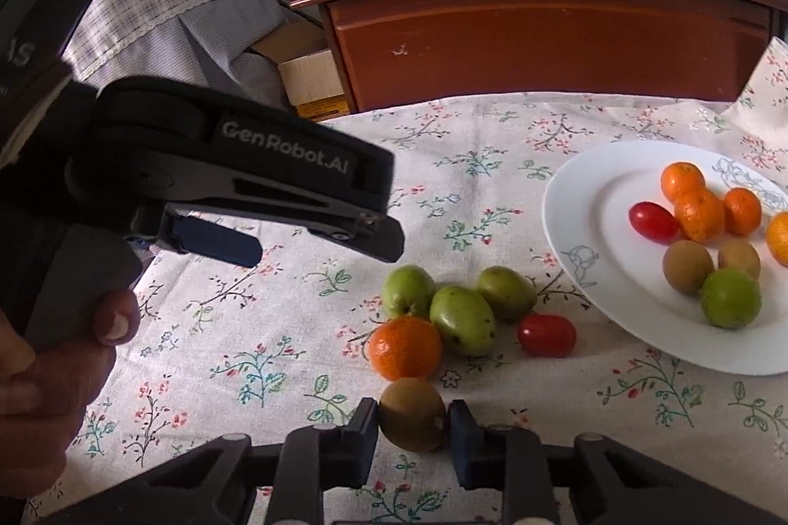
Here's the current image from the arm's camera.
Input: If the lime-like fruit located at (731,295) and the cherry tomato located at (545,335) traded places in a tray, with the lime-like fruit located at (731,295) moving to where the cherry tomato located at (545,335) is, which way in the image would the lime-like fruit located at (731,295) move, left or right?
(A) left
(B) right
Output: A
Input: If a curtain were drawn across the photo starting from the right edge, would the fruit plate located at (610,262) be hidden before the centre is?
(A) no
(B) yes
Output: B
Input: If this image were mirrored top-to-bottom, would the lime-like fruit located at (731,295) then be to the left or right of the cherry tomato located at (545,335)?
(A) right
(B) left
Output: A
